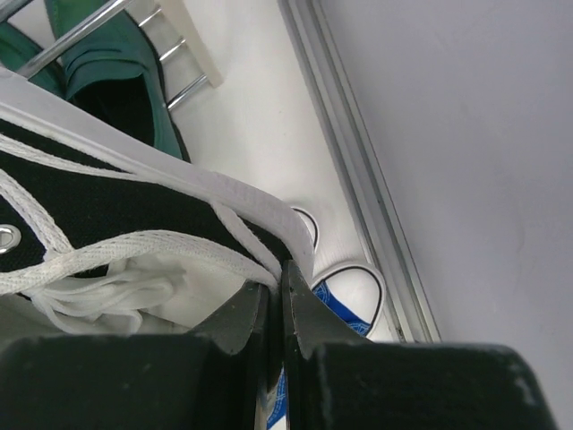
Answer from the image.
Can you tell me whether pixel (21, 193) or pixel (426, 55) is closer to the camera?
Pixel (21, 193)
Distance from camera to pixel (355, 315): does it exceed 900 mm? Reply YES or NO.
NO
From where this photo was taken, how far away is pixel (453, 219)?
303 mm
